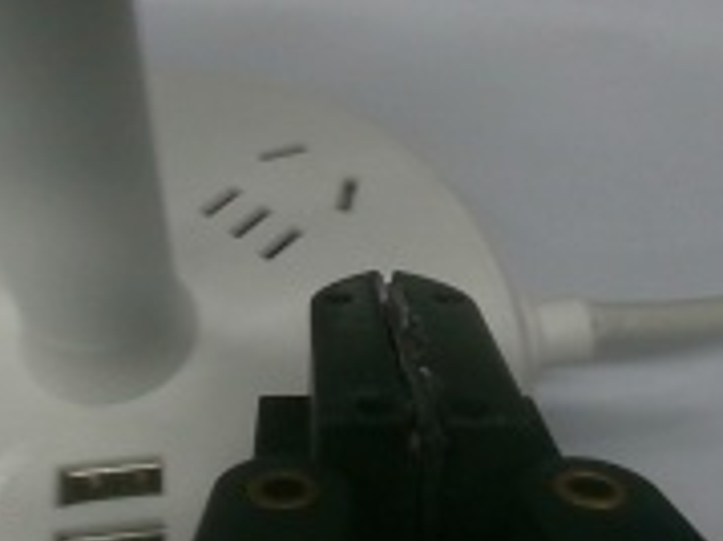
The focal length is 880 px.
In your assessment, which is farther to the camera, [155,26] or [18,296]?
[155,26]

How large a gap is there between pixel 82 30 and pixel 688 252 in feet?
0.45

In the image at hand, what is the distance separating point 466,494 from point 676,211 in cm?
13.0

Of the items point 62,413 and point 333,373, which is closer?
point 333,373

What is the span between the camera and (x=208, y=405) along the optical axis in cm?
11.6

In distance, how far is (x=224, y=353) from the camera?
0.12m

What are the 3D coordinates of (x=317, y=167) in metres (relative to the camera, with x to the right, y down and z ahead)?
(-0.008, -0.017, 0.147)

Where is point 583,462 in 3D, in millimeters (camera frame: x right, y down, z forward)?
(19, 16, 75)

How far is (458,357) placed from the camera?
3.40 inches

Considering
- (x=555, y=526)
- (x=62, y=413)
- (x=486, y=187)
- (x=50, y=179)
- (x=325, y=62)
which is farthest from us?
(x=325, y=62)

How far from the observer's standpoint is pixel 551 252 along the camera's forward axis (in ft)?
0.58

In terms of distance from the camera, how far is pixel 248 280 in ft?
0.43

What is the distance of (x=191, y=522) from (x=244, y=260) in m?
0.04

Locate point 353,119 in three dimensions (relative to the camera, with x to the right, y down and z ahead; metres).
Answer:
(-0.002, -0.026, 0.156)

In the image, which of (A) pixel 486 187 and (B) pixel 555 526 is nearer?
(B) pixel 555 526

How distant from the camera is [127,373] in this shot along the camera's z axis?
0.11 m

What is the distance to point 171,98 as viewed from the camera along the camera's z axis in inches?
6.13

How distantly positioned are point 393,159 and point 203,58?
0.08 metres

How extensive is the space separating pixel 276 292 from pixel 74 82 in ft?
0.18

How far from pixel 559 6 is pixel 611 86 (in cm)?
3.2

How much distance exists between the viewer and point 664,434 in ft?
0.51

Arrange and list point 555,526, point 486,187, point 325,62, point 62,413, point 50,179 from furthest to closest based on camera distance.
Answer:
1. point 325,62
2. point 486,187
3. point 62,413
4. point 50,179
5. point 555,526

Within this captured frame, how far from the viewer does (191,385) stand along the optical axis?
0.12 metres
